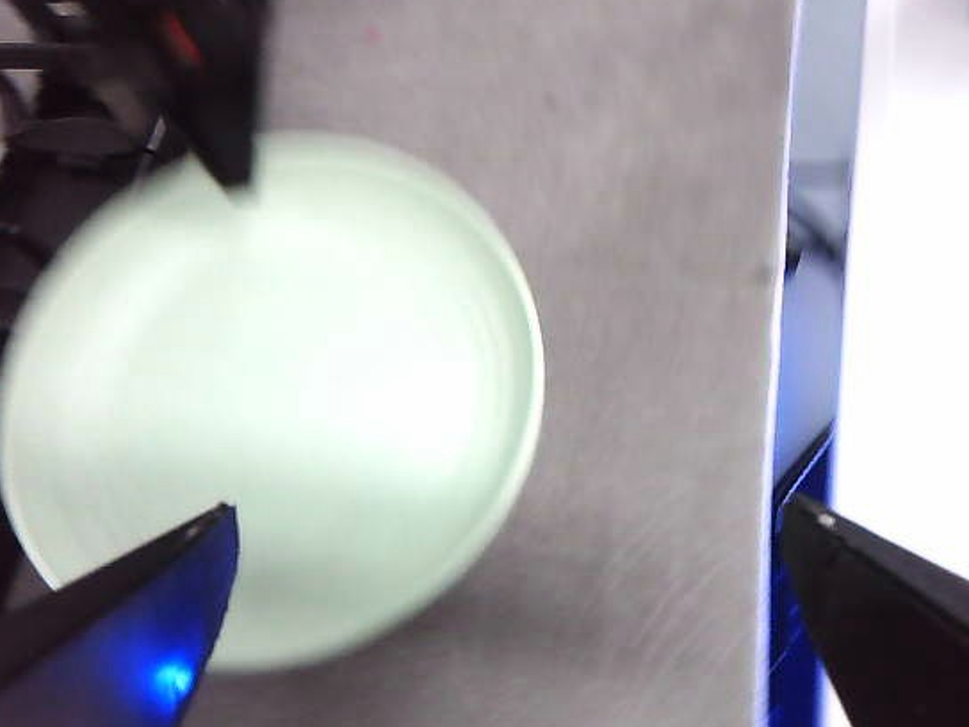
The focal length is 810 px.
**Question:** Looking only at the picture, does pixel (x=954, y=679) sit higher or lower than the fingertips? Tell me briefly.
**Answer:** Pixel (x=954, y=679) is lower in the picture.

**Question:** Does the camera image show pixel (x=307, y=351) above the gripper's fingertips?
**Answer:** Yes.

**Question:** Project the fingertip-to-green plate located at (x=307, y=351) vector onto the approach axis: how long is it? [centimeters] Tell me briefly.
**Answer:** Roughly 17.9 centimetres.

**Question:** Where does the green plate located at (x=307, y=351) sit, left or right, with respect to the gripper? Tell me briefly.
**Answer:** Left, judging by the image.

